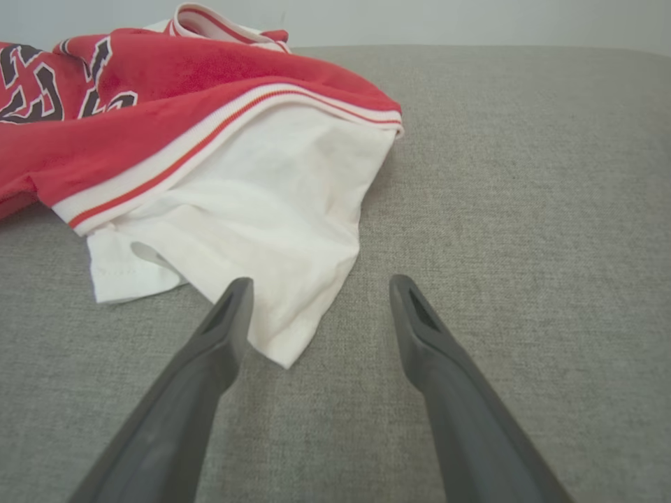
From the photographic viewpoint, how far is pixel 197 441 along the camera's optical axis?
0.068 metres

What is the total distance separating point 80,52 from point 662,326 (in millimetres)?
315

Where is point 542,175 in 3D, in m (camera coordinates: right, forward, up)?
(0.106, 0.178, 0.039)

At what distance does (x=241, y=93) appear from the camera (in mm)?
150

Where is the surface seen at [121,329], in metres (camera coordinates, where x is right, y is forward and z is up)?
(-0.084, 0.131, -0.030)

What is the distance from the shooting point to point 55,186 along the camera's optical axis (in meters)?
0.150

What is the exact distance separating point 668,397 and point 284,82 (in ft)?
0.597

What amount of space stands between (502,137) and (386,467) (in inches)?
7.35

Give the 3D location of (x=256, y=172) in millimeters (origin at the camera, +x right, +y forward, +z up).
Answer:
(-33, 149, 33)

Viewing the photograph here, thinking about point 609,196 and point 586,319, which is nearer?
point 586,319

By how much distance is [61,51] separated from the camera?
22.3 centimetres

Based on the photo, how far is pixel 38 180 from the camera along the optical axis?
149 mm

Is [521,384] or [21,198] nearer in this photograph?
[521,384]

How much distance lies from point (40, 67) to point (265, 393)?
27.3 cm

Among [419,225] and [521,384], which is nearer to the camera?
[521,384]

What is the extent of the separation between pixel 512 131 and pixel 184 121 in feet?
0.589

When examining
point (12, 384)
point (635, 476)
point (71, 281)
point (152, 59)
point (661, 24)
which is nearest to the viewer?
point (635, 476)

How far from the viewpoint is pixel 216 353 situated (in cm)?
7.9

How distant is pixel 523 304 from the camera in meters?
0.129

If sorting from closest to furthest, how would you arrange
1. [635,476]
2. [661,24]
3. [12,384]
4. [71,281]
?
1. [635,476]
2. [12,384]
3. [71,281]
4. [661,24]

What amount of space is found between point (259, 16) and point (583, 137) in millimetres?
487

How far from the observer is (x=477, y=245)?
0.485ft

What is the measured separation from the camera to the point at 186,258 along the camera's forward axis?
0.429 feet
